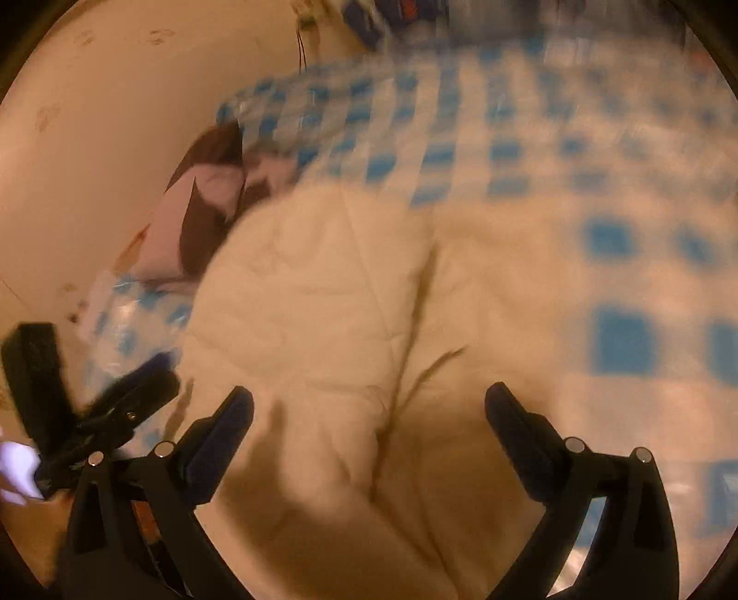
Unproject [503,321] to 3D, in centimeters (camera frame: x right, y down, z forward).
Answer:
(7.6, 0.7, 14.8)

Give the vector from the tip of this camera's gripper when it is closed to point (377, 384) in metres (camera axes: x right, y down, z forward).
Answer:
(0.003, -0.002, 0.000)

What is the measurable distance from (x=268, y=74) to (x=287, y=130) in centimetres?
69.4

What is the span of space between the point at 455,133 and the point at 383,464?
50.1cm

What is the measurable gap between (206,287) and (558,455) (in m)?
0.23

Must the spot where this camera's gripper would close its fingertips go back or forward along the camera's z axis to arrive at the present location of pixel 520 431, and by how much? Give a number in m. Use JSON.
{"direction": "back", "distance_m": 0.052}

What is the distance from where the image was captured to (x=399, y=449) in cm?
12.3

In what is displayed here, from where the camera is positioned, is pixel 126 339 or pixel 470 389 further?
pixel 126 339

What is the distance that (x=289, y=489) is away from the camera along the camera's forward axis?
9.7 cm

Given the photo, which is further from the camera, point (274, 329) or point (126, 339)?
point (126, 339)

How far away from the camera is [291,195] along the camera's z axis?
0.627 feet

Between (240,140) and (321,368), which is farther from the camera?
(240,140)

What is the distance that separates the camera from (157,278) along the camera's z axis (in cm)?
45.4

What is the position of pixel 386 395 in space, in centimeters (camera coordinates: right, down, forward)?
(0.8, 4.1, 13.1)

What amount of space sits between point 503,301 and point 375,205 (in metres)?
0.10

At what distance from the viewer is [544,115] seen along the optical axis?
0.33 meters

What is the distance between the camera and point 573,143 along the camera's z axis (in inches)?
11.48

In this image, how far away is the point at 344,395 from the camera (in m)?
0.13

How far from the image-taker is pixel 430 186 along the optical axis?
14.94 inches

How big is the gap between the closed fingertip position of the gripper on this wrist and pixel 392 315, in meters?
0.04

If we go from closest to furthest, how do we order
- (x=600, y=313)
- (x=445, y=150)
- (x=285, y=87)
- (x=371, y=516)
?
(x=371, y=516)
(x=600, y=313)
(x=445, y=150)
(x=285, y=87)

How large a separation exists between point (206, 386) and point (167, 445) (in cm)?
9.0

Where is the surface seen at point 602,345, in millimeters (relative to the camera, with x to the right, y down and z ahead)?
(166, 25, 151)

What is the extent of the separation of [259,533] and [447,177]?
44.4cm

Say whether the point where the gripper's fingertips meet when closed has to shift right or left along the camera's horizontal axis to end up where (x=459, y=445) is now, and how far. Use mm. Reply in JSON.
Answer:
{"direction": "right", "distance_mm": 41}

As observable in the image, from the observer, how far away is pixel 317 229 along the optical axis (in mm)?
167

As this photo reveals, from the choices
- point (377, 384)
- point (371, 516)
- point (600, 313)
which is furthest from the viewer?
point (600, 313)
